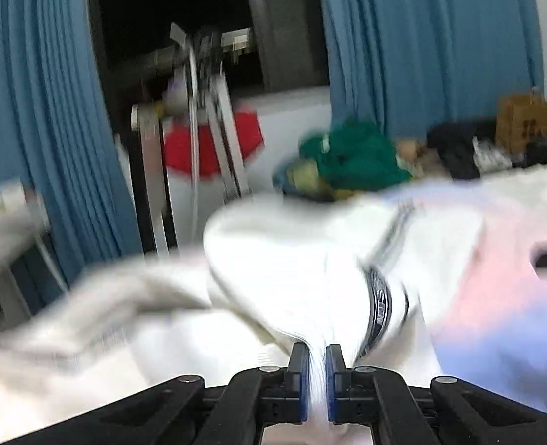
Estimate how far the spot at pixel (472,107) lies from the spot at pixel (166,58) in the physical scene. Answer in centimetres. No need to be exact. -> 170 centimetres
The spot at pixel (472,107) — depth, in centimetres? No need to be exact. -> 176 centimetres
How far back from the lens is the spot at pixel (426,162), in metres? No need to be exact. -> 1.46 metres
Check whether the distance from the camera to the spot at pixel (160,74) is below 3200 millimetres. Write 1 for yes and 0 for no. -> 1
